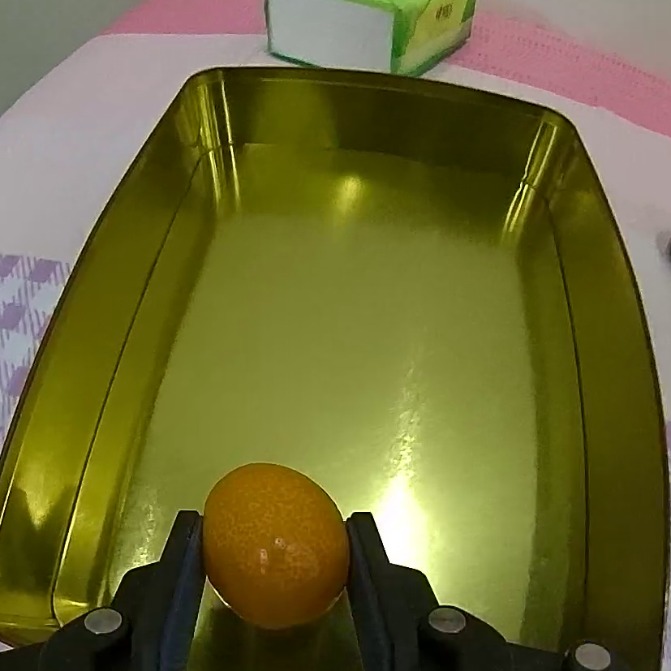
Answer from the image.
width of the orange near [276, 545]: 3.3 centimeters
the green tissue pack near [369, 11] z distance from camera: 21.4 centimeters
depth to the gold tin tray near [150, 269]: 19.2 centimeters
